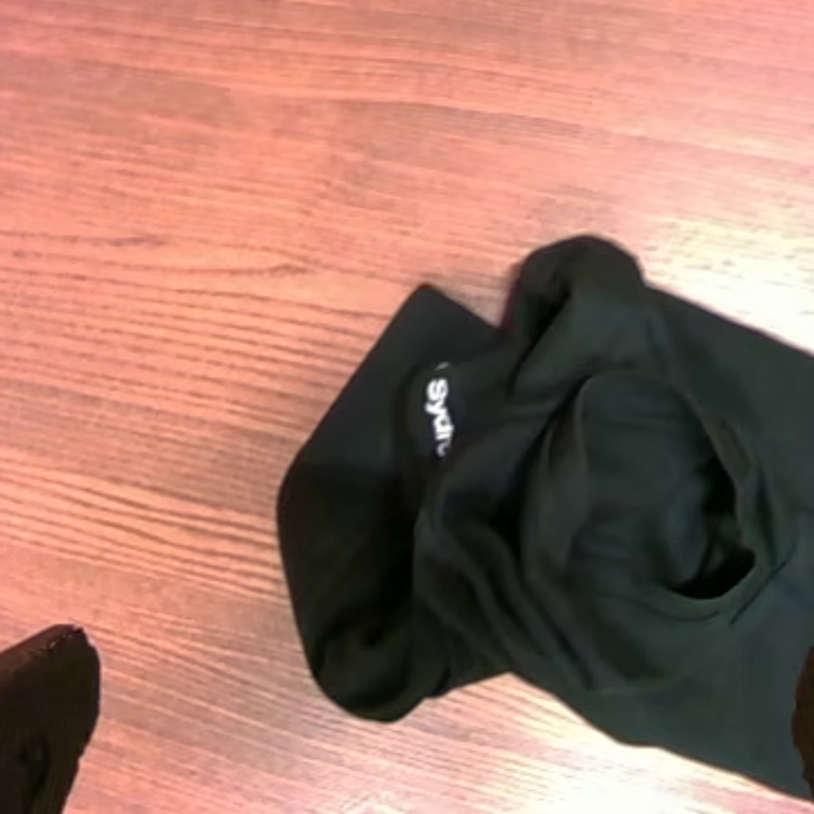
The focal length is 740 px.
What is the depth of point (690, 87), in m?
0.337
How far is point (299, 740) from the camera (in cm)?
35.2
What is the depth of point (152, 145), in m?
0.364
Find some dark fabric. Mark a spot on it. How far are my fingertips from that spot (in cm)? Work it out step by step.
Where the fingertips would meet: at (443, 669), depth ~ 9.5 cm
Dark fabric: at (697, 507), depth ~ 31.3 cm
Forward = object depth - fingertip depth = 31.3 - 9.5 = 21.8 cm
Right of the fingertips ~ 10.6 cm
Down from the fingertips ~ 0.8 cm
Straight-line distance = sqrt(forward**2 + right**2 + down**2) = sqrt(21.8**2 + 10.6**2 + 0.8**2) = 24.3 cm
